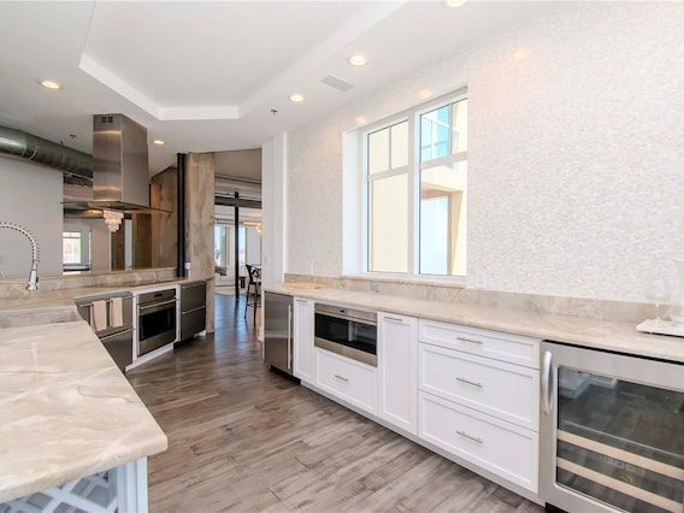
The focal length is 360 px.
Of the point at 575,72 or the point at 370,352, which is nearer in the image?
the point at 575,72

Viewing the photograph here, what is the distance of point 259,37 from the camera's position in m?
2.73

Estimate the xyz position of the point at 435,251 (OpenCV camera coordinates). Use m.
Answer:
(0.83, -0.05, 3.17)

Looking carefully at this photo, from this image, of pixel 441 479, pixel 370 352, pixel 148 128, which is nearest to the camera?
pixel 441 479

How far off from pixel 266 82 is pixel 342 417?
3100mm

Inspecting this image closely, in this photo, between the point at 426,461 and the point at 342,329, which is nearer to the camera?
the point at 426,461

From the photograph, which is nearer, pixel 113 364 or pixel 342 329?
pixel 113 364

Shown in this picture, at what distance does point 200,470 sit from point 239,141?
4.01m

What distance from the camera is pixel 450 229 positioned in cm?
304

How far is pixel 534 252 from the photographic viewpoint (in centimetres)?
226

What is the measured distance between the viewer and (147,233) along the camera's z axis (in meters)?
6.93

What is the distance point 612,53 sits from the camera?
76.8 inches

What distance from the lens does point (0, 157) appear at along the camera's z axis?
4470mm

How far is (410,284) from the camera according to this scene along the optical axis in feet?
10.1

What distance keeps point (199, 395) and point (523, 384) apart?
104 inches

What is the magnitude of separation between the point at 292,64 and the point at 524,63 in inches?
73.1

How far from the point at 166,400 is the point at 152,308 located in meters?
1.47

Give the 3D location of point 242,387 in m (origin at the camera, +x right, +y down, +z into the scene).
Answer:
(-0.93, 1.22, 3.38)

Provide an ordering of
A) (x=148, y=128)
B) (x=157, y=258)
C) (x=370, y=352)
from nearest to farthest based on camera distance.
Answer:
(x=370, y=352), (x=148, y=128), (x=157, y=258)

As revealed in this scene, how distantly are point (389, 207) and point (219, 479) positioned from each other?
8.67 feet

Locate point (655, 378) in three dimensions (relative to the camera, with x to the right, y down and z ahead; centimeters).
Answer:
(123, 48, 139)

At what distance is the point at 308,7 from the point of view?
238 cm

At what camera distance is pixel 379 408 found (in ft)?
8.47
